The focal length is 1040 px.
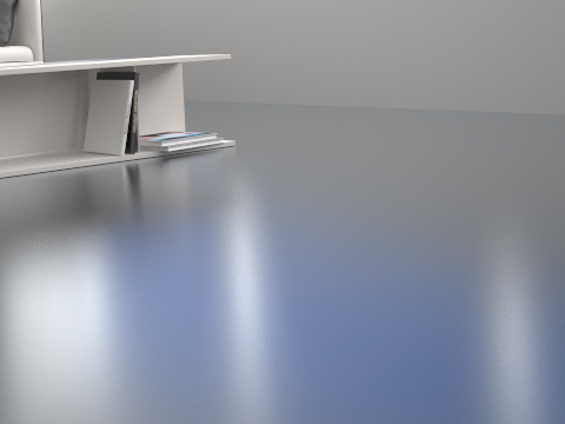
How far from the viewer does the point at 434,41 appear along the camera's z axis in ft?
15.2

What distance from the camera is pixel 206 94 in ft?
19.7

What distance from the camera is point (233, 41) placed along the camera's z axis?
5.73m

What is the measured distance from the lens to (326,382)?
120 centimetres

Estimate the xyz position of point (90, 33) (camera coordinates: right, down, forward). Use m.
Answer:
(-1.31, -1.20, 6.94)

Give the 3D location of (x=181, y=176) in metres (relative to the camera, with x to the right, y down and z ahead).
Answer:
(-0.28, -0.10, 2.88)

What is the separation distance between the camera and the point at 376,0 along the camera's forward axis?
4858mm

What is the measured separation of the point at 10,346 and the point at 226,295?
0.35 m

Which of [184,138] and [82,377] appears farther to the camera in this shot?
[184,138]

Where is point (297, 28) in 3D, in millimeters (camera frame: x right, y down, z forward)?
(82, -935, 5313)

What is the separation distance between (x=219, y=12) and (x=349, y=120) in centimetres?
174

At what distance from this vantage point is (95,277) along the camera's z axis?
172 cm

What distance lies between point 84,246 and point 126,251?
105 millimetres

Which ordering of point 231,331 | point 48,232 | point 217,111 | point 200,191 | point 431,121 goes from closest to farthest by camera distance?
point 231,331, point 48,232, point 200,191, point 431,121, point 217,111

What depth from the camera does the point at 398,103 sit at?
486 centimetres

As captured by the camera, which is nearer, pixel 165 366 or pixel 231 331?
pixel 165 366

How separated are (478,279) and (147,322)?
51cm

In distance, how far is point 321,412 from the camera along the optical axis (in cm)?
111

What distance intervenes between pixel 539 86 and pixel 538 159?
1426 millimetres

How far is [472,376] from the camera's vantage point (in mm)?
1207

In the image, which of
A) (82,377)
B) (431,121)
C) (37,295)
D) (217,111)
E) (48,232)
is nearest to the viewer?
(82,377)

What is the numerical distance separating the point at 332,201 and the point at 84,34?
16.4 feet

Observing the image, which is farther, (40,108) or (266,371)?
(40,108)
